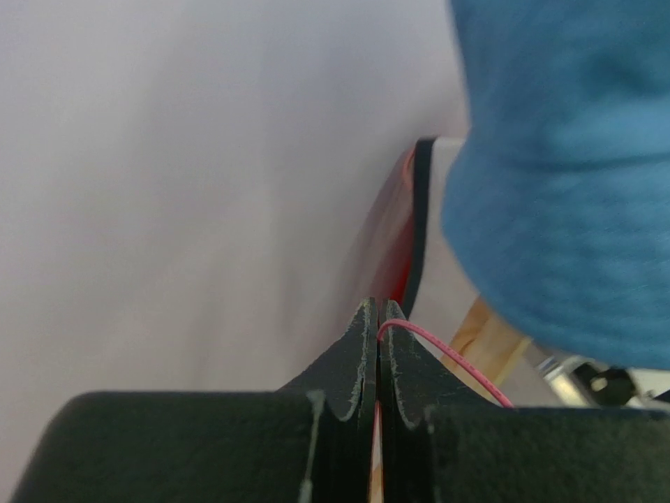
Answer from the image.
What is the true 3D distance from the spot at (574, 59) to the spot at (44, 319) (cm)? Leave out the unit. 24.4
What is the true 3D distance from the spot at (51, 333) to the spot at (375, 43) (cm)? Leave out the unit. 22.6
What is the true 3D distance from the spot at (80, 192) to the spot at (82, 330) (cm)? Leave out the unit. 7.9
